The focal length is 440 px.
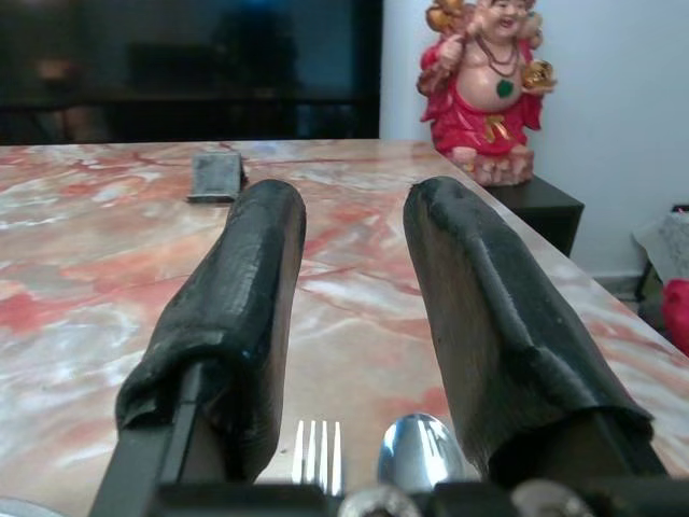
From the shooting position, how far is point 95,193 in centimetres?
51.9

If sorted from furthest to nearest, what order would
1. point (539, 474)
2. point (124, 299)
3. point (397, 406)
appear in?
point (124, 299) → point (397, 406) → point (539, 474)

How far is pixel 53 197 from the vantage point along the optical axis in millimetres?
504

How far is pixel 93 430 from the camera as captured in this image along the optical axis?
0.702 feet

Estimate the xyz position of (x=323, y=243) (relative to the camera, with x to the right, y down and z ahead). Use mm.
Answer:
(-17, -7, 399)

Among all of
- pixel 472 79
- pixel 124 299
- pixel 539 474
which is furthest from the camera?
pixel 472 79

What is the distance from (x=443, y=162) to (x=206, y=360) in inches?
25.42

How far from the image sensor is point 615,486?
54mm

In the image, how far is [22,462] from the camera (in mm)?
197

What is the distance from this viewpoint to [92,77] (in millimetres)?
921

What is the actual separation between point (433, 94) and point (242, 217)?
95.8 centimetres

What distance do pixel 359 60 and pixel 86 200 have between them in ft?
2.294

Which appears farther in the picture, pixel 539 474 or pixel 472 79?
pixel 472 79

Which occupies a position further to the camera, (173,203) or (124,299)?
(173,203)

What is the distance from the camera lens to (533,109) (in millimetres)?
1019

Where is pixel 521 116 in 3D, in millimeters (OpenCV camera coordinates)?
(435, -325, 1027)

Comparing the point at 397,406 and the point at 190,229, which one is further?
the point at 190,229

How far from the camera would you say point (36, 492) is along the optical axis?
18.4cm

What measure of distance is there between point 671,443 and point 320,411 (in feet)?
0.587

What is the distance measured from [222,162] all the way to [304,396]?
342mm

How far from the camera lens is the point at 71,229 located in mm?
423

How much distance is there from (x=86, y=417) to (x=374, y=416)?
14.9 cm

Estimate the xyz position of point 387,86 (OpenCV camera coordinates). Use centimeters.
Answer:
(11.6, -42.3, 109.6)
